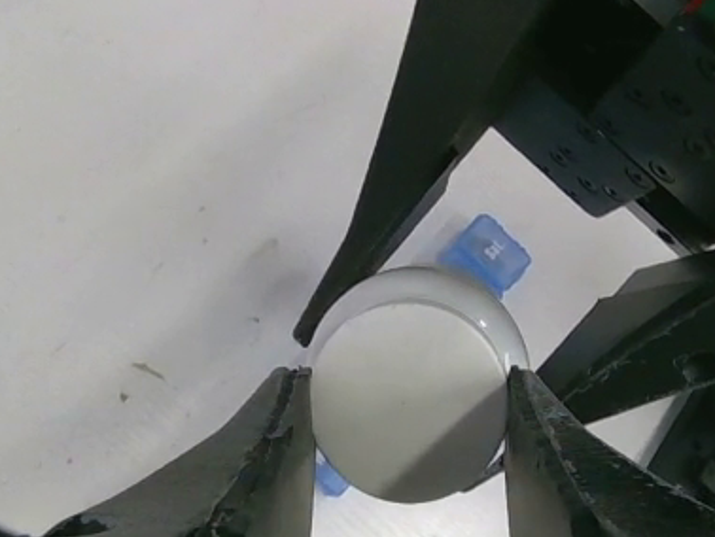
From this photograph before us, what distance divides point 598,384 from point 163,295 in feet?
0.84

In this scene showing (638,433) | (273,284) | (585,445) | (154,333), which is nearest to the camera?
(585,445)

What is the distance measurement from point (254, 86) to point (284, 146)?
0.124ft

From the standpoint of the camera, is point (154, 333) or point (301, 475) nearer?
point (301, 475)

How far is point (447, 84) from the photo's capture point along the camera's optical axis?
13.9 cm

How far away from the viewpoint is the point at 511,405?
0.399 ft

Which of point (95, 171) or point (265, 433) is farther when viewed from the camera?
point (95, 171)

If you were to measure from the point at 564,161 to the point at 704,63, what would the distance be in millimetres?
74

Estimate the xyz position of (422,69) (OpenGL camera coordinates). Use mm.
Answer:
(12, 37, -140)

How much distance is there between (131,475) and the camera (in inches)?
13.39

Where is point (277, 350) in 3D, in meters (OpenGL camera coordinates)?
(-0.040, -0.041, -0.375)

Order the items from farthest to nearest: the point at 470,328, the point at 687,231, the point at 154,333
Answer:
1. the point at 154,333
2. the point at 687,231
3. the point at 470,328

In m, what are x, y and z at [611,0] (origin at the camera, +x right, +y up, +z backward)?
(0.045, 0.047, -0.130)

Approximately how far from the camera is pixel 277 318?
38.0 cm

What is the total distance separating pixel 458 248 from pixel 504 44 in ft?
0.91

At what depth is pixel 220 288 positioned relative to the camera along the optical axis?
37.6cm

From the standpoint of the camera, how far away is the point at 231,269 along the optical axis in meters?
0.38

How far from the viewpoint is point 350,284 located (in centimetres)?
17.8

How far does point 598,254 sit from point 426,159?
325 millimetres

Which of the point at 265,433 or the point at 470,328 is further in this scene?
the point at 470,328

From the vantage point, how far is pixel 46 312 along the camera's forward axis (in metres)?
0.35

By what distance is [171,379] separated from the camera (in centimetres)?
35.7
